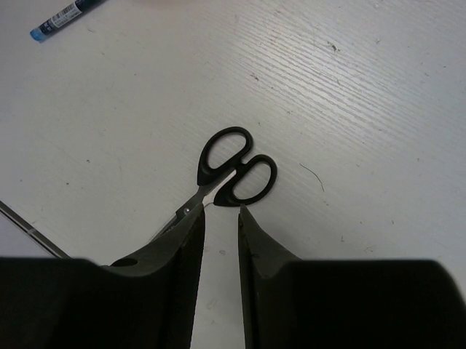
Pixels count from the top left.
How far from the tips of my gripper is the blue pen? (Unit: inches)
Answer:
9.4
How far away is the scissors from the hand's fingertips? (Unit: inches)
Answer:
3.7
